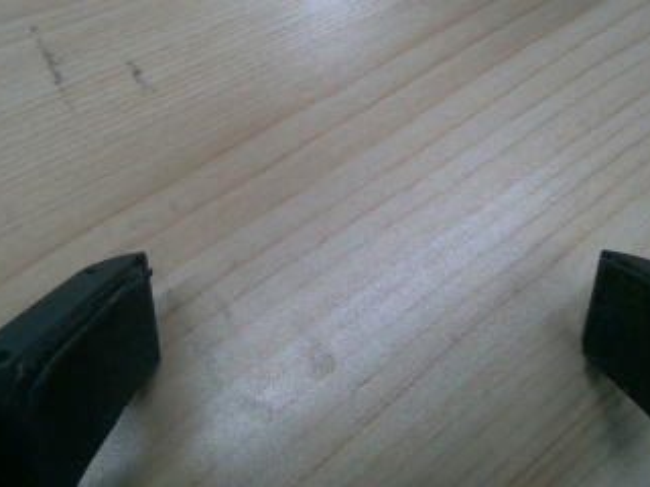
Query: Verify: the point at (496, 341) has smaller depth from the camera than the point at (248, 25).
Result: yes
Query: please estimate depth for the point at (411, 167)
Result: 12.0 cm from the camera.
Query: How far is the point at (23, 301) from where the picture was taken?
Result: The camera is 10.4 cm from the point at (23, 301).
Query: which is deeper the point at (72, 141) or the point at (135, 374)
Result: The point at (72, 141).
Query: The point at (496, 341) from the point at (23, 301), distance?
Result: Best guess: 11.1 cm.
